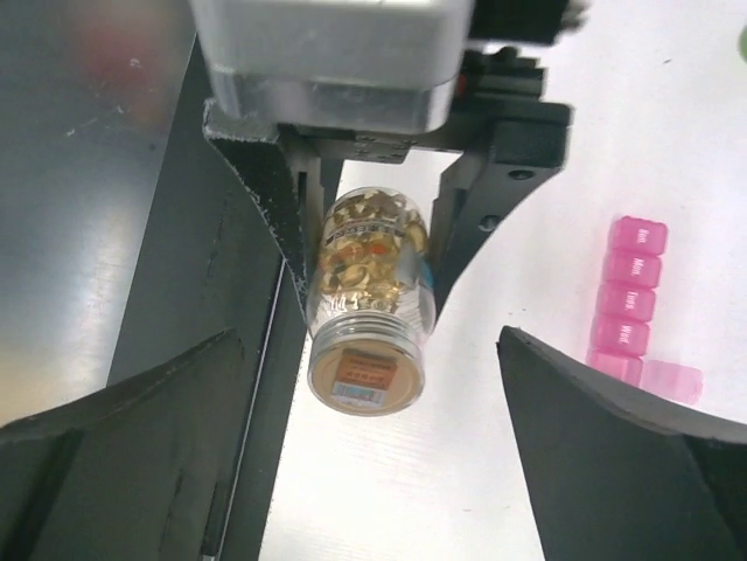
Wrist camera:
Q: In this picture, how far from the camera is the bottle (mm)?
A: 160 mm
